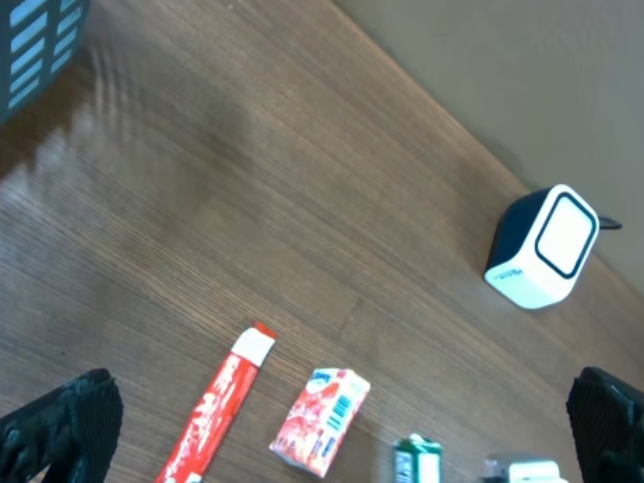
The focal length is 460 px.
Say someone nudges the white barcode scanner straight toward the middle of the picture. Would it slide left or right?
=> left
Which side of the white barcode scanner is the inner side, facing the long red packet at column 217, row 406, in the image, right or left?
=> left
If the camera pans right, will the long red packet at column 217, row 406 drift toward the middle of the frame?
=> no
